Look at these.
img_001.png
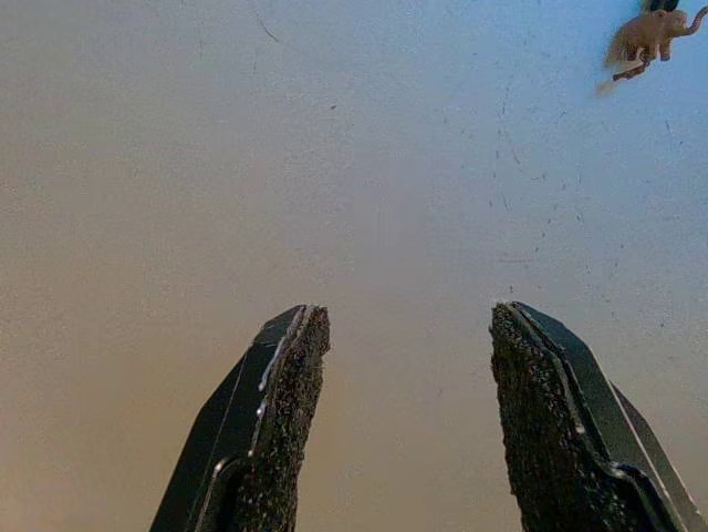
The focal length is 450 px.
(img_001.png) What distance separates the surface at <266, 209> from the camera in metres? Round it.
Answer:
0.24 meters
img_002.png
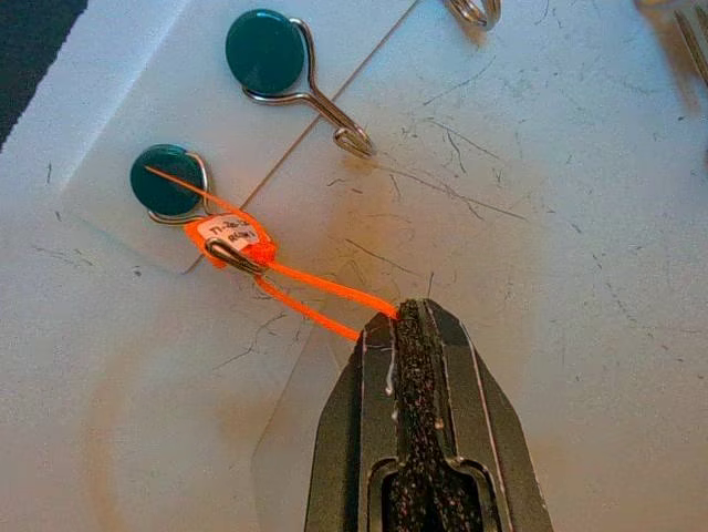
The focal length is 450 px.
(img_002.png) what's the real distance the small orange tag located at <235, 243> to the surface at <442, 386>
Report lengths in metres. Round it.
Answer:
0.07 meters
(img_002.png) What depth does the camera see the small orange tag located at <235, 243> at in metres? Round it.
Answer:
0.11 meters
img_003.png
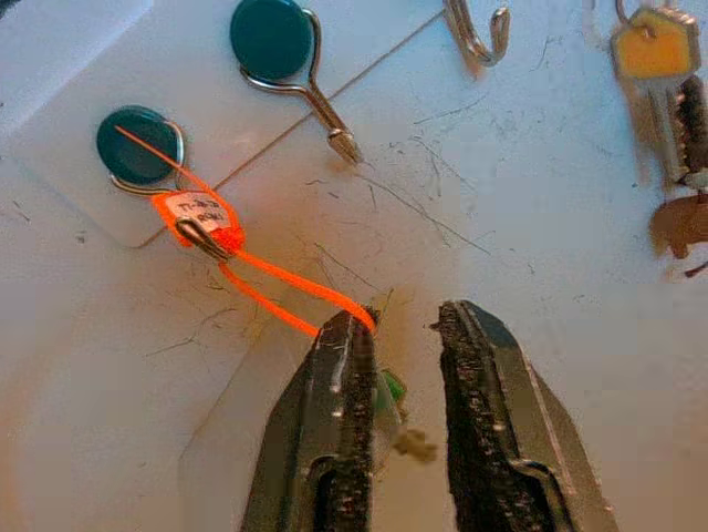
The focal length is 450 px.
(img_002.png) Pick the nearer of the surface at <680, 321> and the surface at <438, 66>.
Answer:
the surface at <438, 66>
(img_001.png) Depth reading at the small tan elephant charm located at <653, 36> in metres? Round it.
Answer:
0.18 meters
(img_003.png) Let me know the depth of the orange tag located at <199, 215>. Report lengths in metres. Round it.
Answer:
0.11 meters
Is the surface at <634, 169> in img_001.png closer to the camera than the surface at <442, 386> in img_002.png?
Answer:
no
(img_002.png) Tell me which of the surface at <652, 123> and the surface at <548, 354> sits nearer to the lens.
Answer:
the surface at <652, 123>
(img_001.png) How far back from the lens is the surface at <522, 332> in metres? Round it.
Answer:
0.09 meters
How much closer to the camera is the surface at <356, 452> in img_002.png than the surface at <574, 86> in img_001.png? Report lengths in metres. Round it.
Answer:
0.14 meters
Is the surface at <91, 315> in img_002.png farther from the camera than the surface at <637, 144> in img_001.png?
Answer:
no
